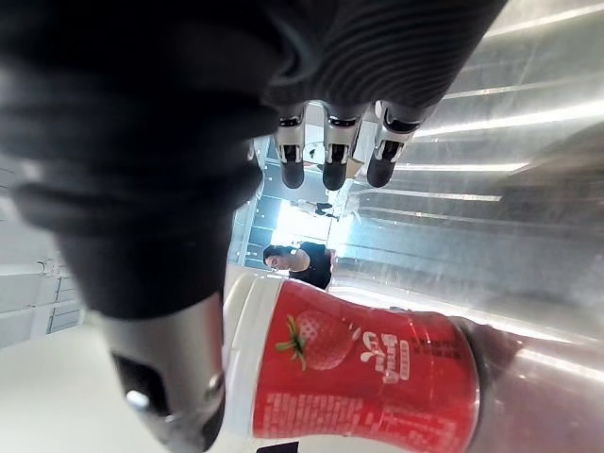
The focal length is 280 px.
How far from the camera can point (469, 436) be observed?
11.6 cm

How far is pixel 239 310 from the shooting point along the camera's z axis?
11.7cm

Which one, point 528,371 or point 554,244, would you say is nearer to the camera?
point 528,371

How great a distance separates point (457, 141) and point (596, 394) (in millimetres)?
225

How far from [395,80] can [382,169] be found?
9.9 cm

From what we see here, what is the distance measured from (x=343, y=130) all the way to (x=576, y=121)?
0.448ft

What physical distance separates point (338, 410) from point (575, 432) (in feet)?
0.29

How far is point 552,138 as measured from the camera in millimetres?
175

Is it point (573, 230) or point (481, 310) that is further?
point (481, 310)

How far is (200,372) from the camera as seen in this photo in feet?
0.24

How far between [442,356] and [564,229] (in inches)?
4.20

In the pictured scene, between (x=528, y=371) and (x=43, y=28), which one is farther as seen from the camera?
(x=528, y=371)

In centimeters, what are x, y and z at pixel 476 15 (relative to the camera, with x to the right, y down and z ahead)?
(4.0, -4.9, 6.2)

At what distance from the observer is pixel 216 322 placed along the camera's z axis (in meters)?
0.07

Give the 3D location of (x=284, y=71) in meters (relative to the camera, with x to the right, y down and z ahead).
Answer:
(-0.002, -0.036, 0.061)

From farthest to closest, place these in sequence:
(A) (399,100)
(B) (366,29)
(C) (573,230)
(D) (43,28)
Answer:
(C) (573,230)
(A) (399,100)
(B) (366,29)
(D) (43,28)

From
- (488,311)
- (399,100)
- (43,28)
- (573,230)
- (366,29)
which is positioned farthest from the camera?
(488,311)

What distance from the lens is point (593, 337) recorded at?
130 millimetres

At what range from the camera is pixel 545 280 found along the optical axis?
6.32 inches

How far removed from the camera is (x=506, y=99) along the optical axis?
0.723 feet

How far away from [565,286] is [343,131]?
0.14 meters

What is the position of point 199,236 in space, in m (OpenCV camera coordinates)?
(-0.020, 0.000, 0.060)

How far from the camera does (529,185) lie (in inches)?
7.23
